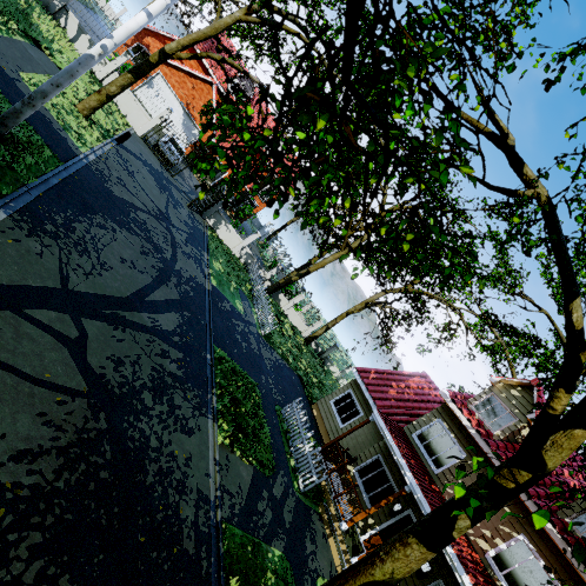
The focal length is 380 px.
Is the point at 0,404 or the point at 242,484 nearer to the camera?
the point at 0,404

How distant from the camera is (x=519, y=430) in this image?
45.4 ft

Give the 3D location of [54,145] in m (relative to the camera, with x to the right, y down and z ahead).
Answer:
(-7.36, -4.54, 12.16)

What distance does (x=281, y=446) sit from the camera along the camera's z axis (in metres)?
13.7

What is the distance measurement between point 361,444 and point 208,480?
11.0 meters

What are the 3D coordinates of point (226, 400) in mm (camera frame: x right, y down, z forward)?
(-2090, 3434, 11859)

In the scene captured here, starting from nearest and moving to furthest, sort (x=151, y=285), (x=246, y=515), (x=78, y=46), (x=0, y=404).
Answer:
(x=0, y=404) → (x=246, y=515) → (x=151, y=285) → (x=78, y=46)

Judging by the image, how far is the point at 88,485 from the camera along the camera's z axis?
5.81m

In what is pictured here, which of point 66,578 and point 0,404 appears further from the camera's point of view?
point 0,404

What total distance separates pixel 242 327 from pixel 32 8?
662 inches

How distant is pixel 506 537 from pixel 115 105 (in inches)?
1080

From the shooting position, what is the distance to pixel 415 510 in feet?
44.6

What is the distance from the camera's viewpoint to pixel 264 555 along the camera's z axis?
28.3 feet

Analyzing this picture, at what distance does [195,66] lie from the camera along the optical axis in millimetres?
34494

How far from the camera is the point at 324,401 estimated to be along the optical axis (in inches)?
832

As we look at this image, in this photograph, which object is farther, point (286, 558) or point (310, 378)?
point (310, 378)

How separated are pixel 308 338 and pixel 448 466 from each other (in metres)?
18.0

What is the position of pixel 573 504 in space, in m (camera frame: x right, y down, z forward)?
(8.85, 6.67, 11.26)

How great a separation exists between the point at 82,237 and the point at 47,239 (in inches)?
59.4

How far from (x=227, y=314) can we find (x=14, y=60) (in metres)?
11.6

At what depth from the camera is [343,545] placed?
12.2 meters

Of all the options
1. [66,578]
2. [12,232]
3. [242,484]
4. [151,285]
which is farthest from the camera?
[151,285]

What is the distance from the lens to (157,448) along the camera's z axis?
7.74m
